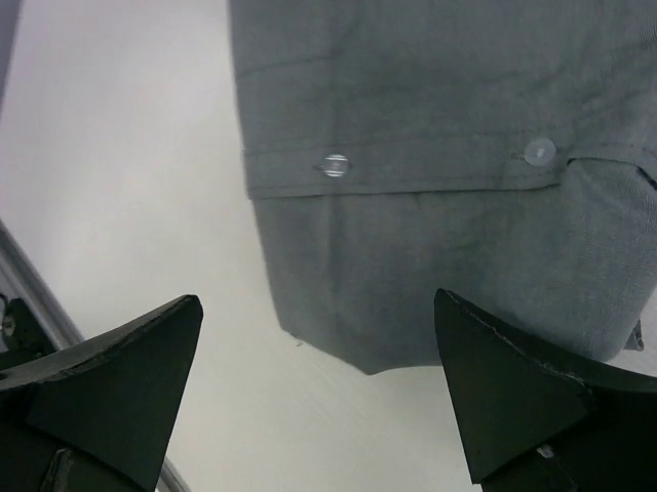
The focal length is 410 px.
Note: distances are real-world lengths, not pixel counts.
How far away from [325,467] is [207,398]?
0.122 meters

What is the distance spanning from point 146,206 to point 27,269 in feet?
0.875

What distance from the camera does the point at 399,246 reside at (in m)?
0.172

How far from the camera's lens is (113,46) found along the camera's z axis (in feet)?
1.309

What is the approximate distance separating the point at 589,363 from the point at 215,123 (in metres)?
0.309

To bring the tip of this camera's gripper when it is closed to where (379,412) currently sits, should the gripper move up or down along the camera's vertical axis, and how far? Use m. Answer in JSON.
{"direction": "down", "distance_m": 0.084}

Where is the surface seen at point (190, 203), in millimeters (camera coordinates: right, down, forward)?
(-119, -39, 344)

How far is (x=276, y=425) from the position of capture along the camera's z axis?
302 mm

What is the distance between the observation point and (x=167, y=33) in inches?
13.84

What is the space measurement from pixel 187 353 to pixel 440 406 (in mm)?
159

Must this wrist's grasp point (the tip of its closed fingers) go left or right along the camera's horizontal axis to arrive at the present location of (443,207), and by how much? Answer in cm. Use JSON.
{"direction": "right", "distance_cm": 5.0}

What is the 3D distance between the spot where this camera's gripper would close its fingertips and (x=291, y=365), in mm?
159

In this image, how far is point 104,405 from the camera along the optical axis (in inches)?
3.39

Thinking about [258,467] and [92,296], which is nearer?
[258,467]

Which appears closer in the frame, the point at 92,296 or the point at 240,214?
the point at 240,214

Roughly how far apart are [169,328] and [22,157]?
1.818 ft

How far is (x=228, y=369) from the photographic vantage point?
12.88 inches

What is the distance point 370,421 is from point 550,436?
0.204 m

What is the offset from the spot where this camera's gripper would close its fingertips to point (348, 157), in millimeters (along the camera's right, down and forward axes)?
(13, -59, 29)

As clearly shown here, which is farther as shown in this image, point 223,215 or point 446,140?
point 223,215

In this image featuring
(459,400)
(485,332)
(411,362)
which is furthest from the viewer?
(411,362)

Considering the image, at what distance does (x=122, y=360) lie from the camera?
0.094 meters

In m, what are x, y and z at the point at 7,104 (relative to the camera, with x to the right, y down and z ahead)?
(-0.431, -0.194, 0.536)

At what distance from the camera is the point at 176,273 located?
358mm

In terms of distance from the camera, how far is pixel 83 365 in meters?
0.083

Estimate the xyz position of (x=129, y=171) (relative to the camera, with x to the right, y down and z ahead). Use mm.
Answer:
(-195, -75, 392)

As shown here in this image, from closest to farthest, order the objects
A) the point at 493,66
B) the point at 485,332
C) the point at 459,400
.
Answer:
the point at 485,332, the point at 459,400, the point at 493,66
